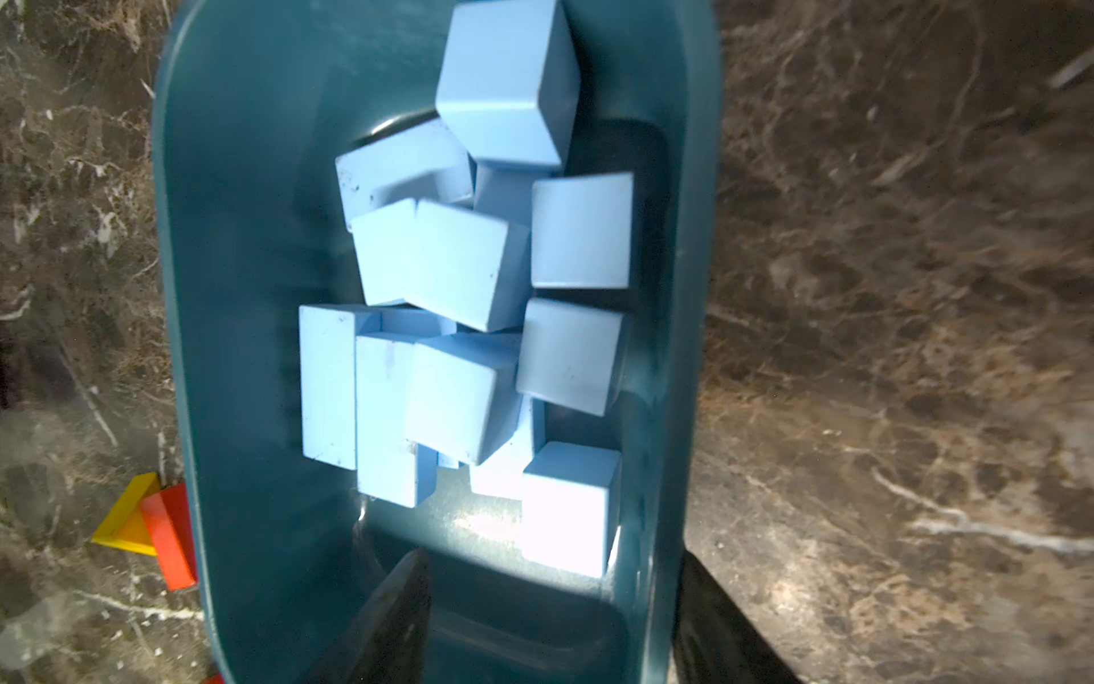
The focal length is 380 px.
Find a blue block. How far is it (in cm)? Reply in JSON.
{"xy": [510, 77], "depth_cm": 10.2}
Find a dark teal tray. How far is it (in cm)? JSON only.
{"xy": [282, 79], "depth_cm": 13.3}
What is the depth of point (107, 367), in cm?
27.0
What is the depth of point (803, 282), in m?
0.124
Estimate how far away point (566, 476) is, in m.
0.127
